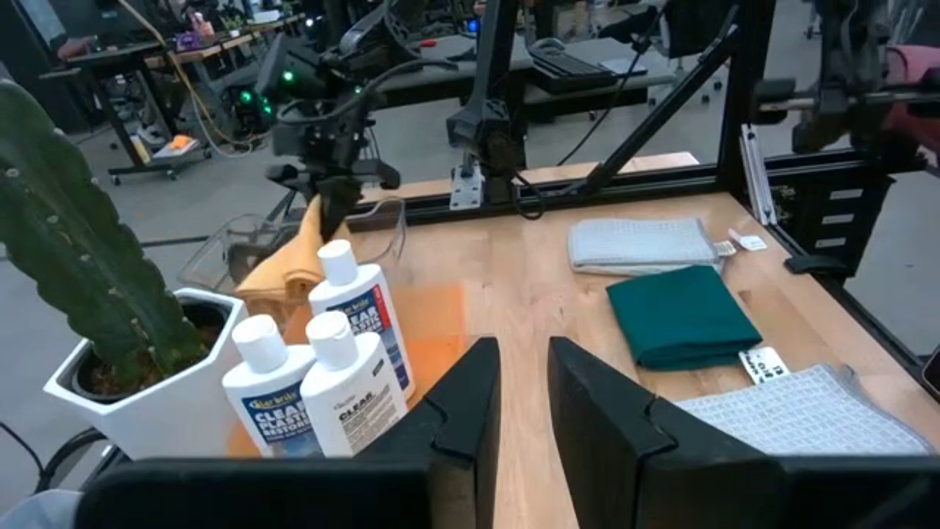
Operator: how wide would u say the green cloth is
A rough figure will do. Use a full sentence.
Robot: Width-wise, the green cloth comes in at 5 inches.
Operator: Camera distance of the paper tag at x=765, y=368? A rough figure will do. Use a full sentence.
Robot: The range from the camera to the paper tag at x=765, y=368 is 17 inches.
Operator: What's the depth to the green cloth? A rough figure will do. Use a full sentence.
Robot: The distance from the camera to the green cloth comes out to 18 inches.
